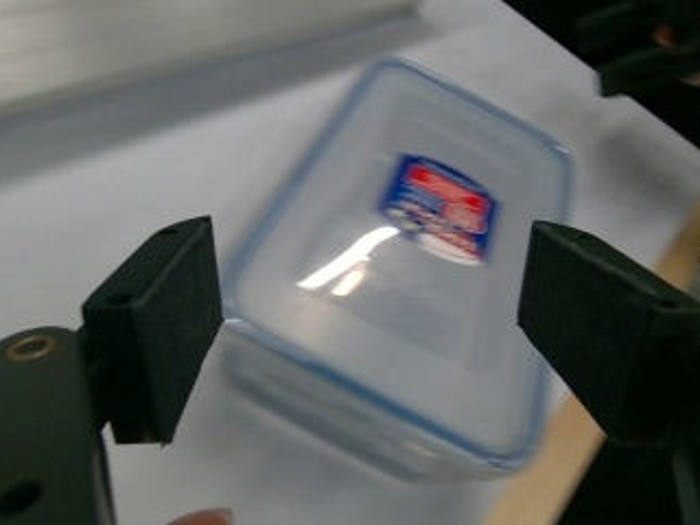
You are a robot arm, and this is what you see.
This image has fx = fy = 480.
nearer to lens (the surface at (585,502) / the surface at (572,55))	surface at (585,502)
the surface at (359,66) to the surface at (572,55) straight line (mm)	280
the surface at (68,228) depth from viewpoint (mm)	222
